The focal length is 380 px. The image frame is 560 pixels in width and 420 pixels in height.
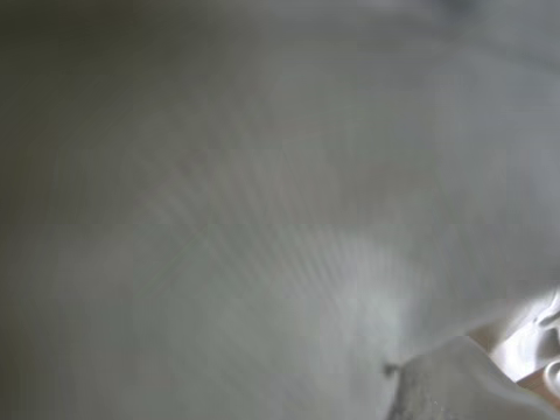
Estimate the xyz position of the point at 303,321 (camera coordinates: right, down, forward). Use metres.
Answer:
(0.007, 0.031, 0.104)

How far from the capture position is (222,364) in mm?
96

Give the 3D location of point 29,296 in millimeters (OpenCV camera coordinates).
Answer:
(-49, 17, 73)

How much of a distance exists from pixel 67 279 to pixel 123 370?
0.084ft

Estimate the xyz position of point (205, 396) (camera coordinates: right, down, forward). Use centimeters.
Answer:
(-1.9, 4.8, 9.8)

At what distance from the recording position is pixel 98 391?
0.085m

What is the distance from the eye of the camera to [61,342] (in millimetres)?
78

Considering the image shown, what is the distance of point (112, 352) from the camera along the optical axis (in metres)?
0.083

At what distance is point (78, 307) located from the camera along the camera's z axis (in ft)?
0.255

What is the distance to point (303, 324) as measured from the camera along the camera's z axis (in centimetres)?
10.4

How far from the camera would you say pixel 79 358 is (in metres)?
0.081

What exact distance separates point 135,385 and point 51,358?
0.020m

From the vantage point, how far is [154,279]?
8.3 cm

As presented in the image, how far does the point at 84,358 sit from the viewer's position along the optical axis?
8.1cm
